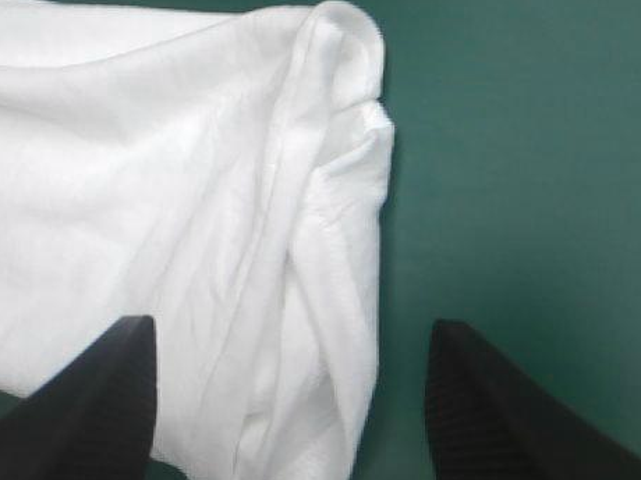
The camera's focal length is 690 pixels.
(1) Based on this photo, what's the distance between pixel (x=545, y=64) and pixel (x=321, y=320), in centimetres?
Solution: Roughly 11.4 centimeters.
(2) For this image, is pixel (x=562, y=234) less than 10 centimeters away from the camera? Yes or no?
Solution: No.
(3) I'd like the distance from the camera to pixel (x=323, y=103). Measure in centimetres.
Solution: Roughly 23.8 centimeters.
